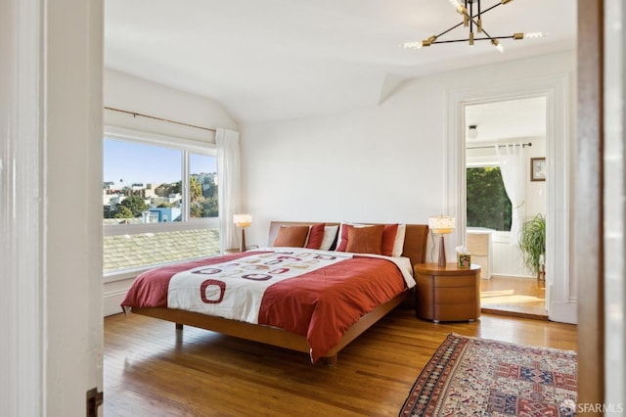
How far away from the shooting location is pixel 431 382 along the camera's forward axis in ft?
8.36

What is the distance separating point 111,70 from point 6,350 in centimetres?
428

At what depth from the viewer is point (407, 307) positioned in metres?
4.46

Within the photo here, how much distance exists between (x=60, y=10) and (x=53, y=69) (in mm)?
107

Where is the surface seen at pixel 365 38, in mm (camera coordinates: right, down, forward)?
(499, -1619, 3570)

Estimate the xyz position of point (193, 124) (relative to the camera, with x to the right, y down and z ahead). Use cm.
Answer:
(-170, -118, 530)

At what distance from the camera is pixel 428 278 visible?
13.0 feet

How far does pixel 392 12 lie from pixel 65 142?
3.01 m

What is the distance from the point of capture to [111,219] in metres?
4.34

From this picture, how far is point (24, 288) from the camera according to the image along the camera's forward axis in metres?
0.68

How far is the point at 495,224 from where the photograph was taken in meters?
6.32

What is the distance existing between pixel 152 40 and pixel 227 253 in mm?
2973

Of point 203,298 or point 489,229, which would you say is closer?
point 203,298

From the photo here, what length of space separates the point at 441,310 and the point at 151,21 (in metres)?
3.85

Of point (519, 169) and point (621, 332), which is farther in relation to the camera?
point (519, 169)

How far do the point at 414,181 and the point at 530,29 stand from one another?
195cm

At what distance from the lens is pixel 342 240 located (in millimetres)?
4691

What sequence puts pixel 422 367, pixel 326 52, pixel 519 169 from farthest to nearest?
1. pixel 519 169
2. pixel 326 52
3. pixel 422 367

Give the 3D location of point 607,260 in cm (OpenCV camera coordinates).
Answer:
(28, 5, 35)

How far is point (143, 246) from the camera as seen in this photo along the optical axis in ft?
15.5

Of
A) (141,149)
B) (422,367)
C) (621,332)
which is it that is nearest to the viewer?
(621,332)

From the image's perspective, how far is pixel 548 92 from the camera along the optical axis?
13.1 ft

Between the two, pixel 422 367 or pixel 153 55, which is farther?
pixel 153 55
